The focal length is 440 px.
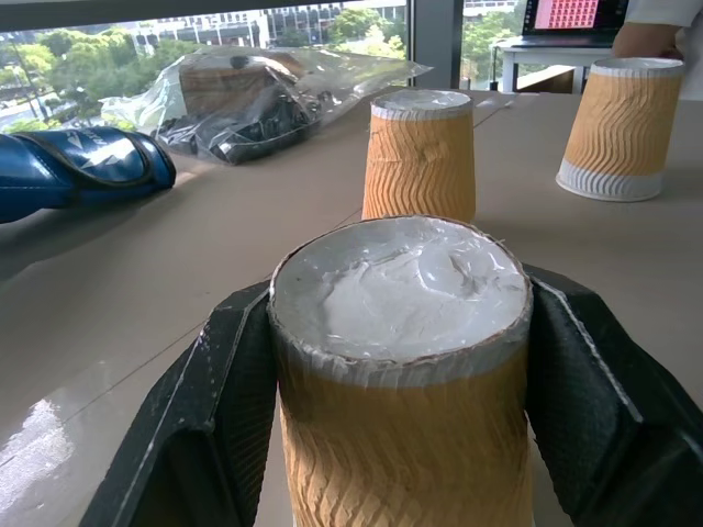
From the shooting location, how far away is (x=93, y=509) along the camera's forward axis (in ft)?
0.17

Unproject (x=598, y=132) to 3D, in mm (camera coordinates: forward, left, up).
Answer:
(284, -163, 89)

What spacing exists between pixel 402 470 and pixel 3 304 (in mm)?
264

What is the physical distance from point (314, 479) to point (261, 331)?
3.1 centimetres

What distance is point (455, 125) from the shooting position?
8.69 inches

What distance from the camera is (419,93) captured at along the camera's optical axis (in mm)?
243

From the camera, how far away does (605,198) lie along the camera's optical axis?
299 mm

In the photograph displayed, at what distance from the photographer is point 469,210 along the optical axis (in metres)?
0.25

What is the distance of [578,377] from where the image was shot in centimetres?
6.7

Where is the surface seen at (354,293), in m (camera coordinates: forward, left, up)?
(0.089, 0.000, -0.006)

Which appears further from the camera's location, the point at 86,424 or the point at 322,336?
the point at 86,424

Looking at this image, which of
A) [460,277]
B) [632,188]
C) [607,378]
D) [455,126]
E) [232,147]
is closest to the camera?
[607,378]

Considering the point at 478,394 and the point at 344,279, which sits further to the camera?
the point at 344,279

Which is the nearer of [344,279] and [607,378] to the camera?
[607,378]

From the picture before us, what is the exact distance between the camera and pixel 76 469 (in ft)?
0.48

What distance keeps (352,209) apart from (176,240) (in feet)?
0.41

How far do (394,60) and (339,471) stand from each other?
647mm

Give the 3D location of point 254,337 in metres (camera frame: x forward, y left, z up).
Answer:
(0.080, 0.018, -0.013)

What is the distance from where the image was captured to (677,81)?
268mm

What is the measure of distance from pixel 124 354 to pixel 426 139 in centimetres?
17.8

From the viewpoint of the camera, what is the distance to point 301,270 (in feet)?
0.32

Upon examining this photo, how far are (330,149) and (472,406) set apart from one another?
40.5 cm

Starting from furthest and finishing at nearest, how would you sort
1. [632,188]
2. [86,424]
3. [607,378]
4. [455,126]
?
1. [632,188]
2. [455,126]
3. [86,424]
4. [607,378]
